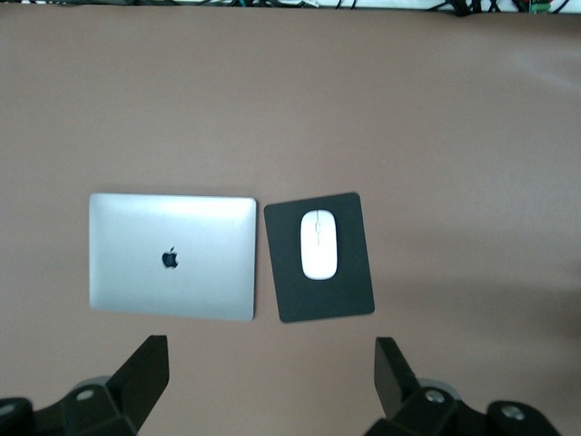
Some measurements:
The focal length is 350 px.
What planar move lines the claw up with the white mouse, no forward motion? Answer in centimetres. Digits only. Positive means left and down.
-5.0, -2.1
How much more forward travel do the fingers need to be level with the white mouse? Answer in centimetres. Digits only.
41.2
